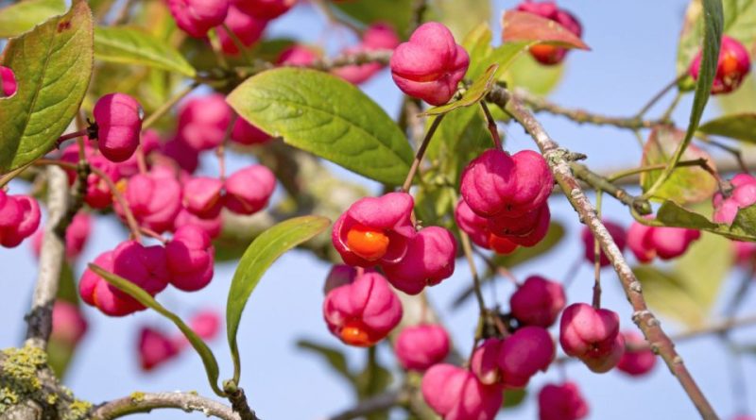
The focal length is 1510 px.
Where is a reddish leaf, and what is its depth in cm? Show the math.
Position in the image: (538, 30)
Endpoints: (502, 21), (590, 48)
Size in pixels = √((590 - 502)² + (48 - 21)²) = 92 px
Physical size ≈ 1.6 cm
Depth = focal length × physical size / size in pixels = 1510 × 1.6 / 92 = 26.3 cm
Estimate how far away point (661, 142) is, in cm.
29.3
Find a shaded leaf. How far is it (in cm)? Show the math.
Position in the image: (325, 121)
Endpoints: (242, 83), (410, 160)
Size in pixels = √((410 - 242)² + (160 - 83)²) = 185 px
Physical size ≈ 3.3 cm
Depth = focal length × physical size / size in pixels = 1510 × 3.3 / 185 = 26.9 cm
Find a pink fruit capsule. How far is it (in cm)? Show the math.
Position in the image: (429, 64)
Endpoints: (420, 98), (440, 24)
Size in pixels = √((440 - 420)² + (98 - 24)²) = 77 px
Physical size ≈ 1.2 cm
Depth = focal length × physical size / size in pixels = 1510 × 1.2 / 77 = 23.5 cm
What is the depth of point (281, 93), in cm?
26.2
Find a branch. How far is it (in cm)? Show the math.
Position in the image: (49, 260)
Endpoints: (38, 347), (60, 170)
Size in pixels = √((60 - 38)² + (347 - 170)²) = 178 px
Physical size ≈ 3.4 cm
Depth = focal length × physical size / size in pixels = 1510 × 3.4 / 178 = 28.8 cm
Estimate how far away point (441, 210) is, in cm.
28.1
